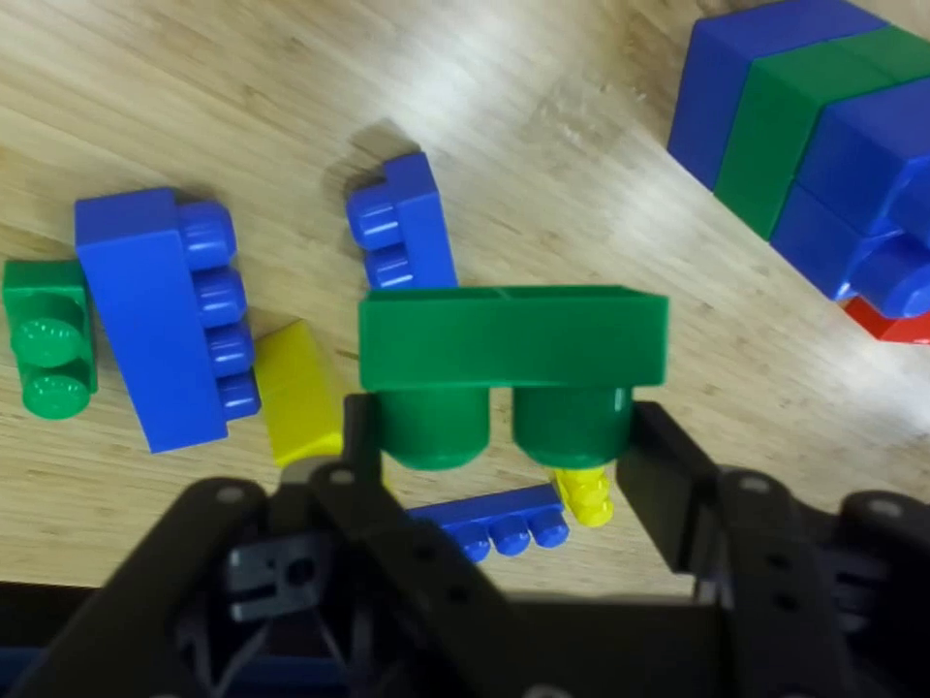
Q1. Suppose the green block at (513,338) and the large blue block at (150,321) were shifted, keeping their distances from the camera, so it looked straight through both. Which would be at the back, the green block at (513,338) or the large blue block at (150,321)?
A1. the large blue block

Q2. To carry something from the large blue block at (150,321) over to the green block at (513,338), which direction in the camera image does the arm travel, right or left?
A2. right

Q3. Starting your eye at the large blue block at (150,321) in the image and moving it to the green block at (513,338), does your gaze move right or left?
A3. right

